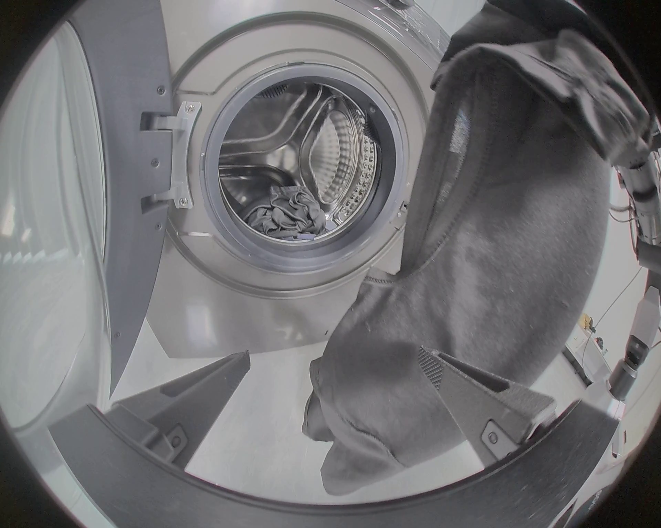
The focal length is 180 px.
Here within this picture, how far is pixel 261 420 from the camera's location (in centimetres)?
31.3

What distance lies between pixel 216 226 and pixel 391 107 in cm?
32.0

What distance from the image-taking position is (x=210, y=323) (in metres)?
0.309

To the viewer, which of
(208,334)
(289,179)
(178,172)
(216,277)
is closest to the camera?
(178,172)

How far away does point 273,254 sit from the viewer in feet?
0.977

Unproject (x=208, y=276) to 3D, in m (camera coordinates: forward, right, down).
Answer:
(0.253, -0.198, 0.022)

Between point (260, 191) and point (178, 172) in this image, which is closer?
point (178, 172)

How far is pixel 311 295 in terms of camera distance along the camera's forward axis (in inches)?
15.02

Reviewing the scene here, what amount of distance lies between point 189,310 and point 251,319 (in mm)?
128

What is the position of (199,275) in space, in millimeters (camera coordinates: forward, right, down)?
(244, -209, 20)

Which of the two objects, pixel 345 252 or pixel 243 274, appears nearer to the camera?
pixel 243 274

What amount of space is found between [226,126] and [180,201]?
0.367 ft

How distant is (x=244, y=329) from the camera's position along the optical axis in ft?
1.180

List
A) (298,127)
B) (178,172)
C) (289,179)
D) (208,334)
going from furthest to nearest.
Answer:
(289,179) → (298,127) → (208,334) → (178,172)

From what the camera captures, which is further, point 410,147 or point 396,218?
point 396,218

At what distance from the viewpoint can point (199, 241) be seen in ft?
0.741

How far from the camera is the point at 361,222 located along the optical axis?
373 millimetres

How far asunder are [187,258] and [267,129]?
38.5cm

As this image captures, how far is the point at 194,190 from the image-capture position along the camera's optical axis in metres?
0.186

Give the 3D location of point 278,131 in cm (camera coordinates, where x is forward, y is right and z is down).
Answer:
(39.7, -14.0, -35.3)

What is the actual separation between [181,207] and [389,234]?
380mm

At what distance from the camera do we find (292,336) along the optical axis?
0.452 meters

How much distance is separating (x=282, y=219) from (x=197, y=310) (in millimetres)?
246
